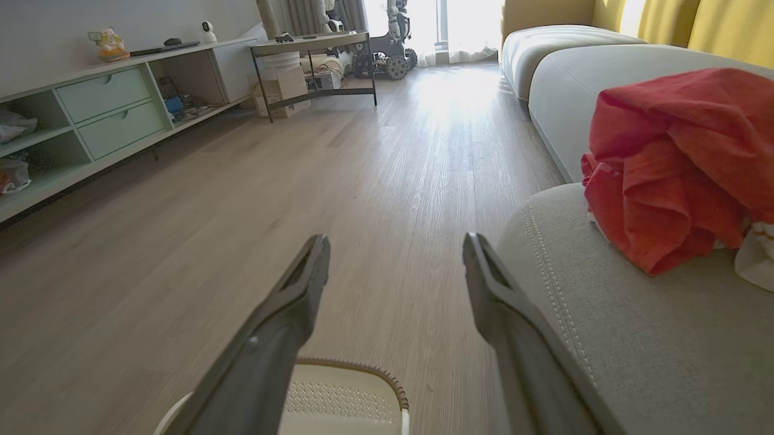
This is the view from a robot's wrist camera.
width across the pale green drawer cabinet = 0.14 metres
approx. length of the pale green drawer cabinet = 0.34 metres
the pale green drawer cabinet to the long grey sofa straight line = 1.80 metres
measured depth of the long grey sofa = 1.02 metres
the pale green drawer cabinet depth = 1.41 metres
